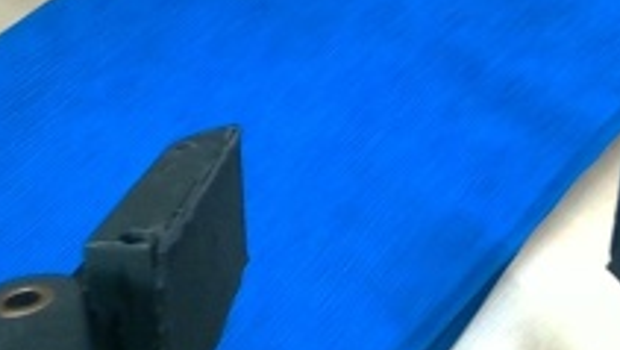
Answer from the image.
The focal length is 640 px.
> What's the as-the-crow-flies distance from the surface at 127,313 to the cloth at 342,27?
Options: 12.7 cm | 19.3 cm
12.7 cm
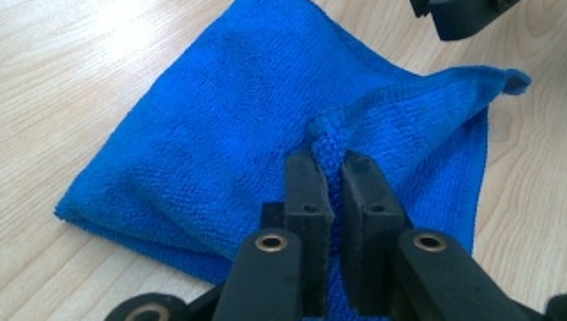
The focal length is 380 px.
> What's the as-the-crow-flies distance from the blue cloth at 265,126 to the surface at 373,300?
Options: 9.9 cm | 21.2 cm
9.9 cm
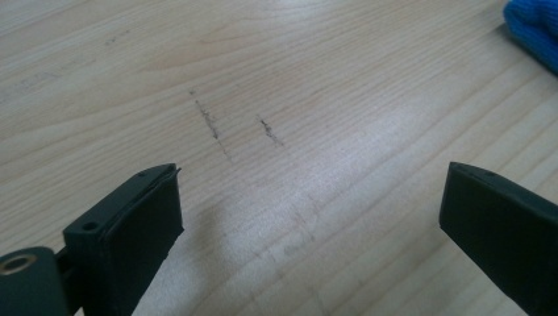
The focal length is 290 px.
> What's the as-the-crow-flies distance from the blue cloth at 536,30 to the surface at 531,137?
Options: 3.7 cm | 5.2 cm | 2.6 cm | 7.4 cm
5.2 cm
